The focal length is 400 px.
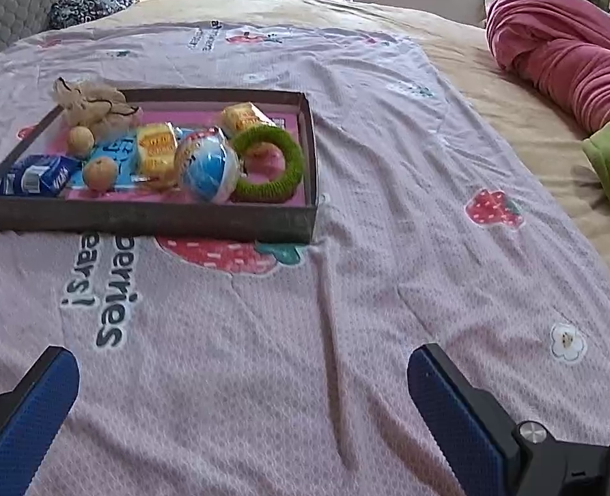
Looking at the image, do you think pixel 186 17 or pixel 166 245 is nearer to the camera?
pixel 166 245

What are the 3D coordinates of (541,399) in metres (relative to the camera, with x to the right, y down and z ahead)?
(0.150, 0.093, 0.204)

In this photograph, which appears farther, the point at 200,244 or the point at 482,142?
the point at 482,142

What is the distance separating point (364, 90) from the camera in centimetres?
53.7

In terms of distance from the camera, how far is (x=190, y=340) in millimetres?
220

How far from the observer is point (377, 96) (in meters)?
0.529

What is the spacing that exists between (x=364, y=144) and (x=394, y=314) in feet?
0.723

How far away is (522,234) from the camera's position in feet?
1.077

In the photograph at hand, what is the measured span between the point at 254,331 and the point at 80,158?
272mm

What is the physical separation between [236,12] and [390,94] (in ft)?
2.499

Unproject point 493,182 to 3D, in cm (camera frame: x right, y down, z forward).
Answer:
(20.5, -6.7, 39.3)

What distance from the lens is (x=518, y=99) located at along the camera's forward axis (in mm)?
661

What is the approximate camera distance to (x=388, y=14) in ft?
4.023

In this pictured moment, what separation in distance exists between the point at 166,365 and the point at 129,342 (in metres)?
0.030

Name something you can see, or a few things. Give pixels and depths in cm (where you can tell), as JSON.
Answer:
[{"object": "dark tray", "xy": [145, 221], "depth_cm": 28.8}, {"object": "beige plush", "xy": [92, 105], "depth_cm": 36.3}, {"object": "green ring", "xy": [270, 172]}, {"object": "blue egg-shaped toy", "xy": [208, 166], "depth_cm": 27.5}]

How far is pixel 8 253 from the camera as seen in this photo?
258mm

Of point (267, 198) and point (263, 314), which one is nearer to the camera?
point (263, 314)

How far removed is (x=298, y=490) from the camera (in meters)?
0.161
